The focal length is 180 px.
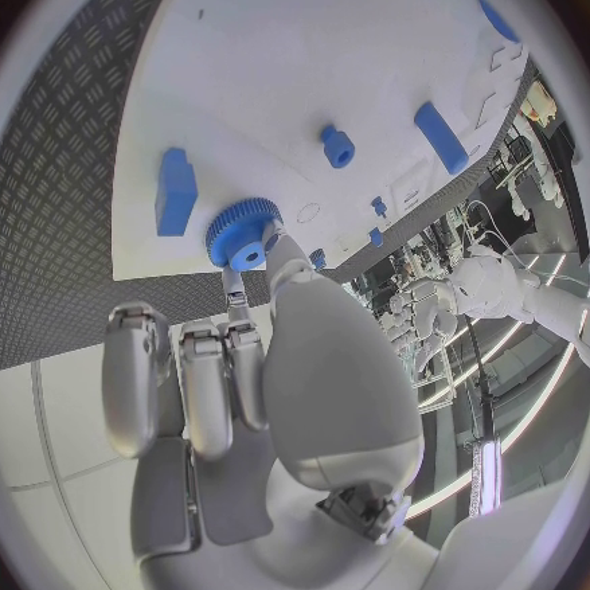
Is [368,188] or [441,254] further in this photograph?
[441,254]

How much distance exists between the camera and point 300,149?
0.281 feet

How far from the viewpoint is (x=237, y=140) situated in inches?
2.81

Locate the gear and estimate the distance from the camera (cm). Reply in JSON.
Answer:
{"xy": [245, 233], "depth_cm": 11.5}

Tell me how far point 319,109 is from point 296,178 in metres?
0.048

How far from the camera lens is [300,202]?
141 millimetres

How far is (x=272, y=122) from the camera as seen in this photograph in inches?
2.65

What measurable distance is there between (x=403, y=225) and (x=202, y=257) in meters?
0.434

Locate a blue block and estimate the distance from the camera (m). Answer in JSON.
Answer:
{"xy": [175, 190], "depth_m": 0.052}

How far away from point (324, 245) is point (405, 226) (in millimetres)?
291

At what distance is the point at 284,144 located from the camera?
7.9cm

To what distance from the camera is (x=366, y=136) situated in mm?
93

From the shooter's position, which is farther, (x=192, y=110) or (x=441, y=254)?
(x=441, y=254)

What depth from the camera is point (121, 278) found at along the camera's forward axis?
0.100 metres

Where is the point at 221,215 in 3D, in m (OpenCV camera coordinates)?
(-0.047, -0.041, 0.106)

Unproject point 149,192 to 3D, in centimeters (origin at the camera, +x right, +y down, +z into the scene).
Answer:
(-7.1, -4.1, 6.7)

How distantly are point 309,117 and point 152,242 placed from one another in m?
0.109

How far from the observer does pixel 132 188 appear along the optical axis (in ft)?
0.194

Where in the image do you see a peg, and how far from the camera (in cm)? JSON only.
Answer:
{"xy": [335, 147], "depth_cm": 7.2}

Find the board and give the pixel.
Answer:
(305, 61)

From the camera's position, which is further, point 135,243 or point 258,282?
point 258,282
